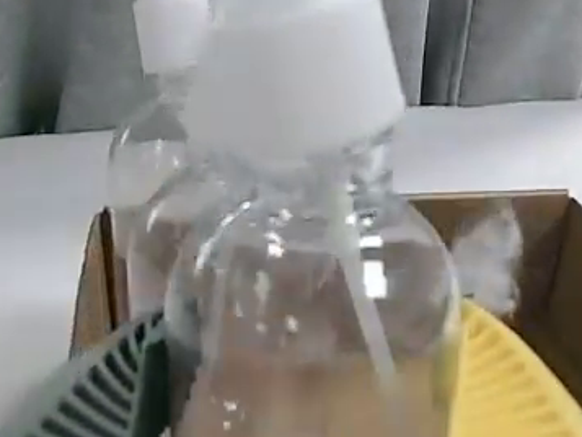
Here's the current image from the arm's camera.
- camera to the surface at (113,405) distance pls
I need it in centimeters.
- The surface at (113,405) sits about 9.7 cm away.
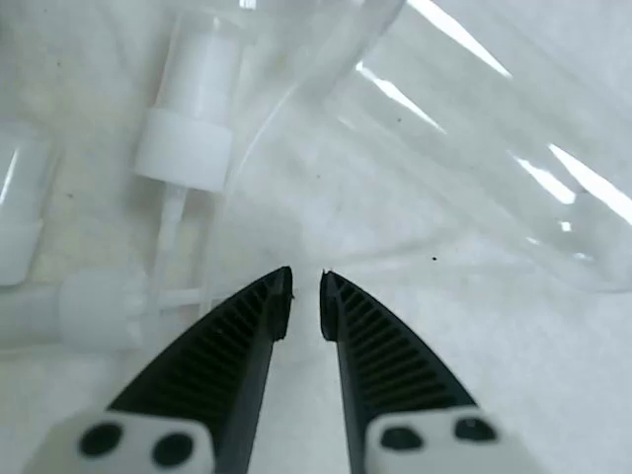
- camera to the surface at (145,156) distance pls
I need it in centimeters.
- The surface at (145,156) sits about 13.5 cm away.
